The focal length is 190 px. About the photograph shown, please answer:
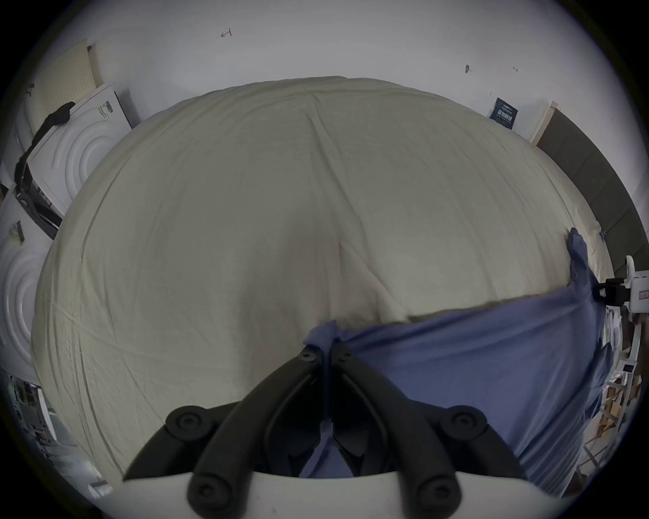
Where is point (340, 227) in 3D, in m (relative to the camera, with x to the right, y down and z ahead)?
(0.013, -0.026, 0.150)

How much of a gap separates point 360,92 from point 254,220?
1.432 ft

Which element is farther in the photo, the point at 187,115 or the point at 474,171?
the point at 187,115

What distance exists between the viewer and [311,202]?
16.1 centimetres

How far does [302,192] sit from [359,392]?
0.516ft

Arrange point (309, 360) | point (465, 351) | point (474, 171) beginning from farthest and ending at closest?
1. point (474, 171)
2. point (465, 351)
3. point (309, 360)

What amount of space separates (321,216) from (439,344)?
5.83 inches

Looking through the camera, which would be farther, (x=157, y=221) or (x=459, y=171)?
(x=459, y=171)

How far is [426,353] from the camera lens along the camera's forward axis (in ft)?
0.442

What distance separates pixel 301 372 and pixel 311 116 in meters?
0.328

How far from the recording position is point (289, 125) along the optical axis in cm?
23.3

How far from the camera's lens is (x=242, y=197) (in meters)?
0.166

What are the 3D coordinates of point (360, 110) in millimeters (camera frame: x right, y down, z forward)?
(62, -262, 268)

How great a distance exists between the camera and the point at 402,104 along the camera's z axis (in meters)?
0.314

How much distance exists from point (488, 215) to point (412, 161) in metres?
0.111

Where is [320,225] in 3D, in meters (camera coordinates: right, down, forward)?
(-0.003, -0.028, 0.151)

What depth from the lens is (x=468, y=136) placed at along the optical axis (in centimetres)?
26.7

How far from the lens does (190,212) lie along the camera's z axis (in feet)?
0.526

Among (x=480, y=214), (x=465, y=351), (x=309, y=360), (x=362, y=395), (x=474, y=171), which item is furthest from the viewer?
(x=474, y=171)

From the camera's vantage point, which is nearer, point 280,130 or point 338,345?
point 338,345

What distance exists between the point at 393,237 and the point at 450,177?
136 millimetres

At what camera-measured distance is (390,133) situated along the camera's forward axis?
0.227 meters

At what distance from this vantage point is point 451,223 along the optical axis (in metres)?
0.156
